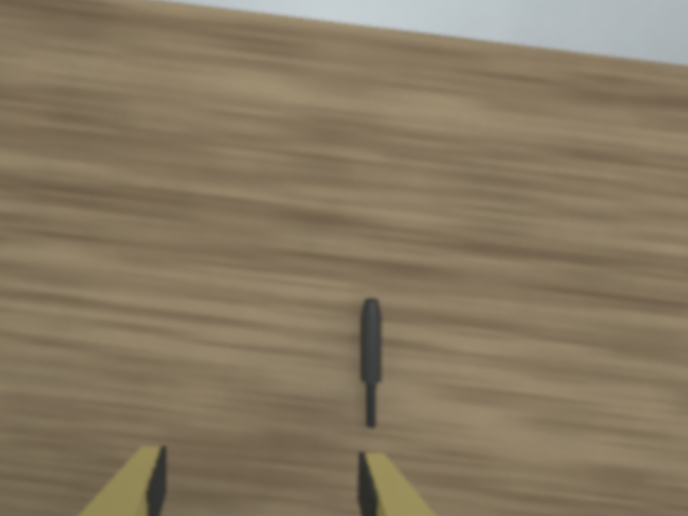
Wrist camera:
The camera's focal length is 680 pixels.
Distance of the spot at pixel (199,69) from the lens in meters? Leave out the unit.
0.231
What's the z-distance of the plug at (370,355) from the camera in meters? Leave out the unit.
0.249
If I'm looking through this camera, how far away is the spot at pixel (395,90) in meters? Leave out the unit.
0.242
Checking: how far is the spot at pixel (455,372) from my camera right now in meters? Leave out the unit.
0.263
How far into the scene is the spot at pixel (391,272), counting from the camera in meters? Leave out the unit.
0.253
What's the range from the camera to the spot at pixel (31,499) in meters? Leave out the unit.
0.248
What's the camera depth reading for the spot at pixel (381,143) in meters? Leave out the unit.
0.244
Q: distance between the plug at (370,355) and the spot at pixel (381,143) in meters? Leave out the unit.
0.076
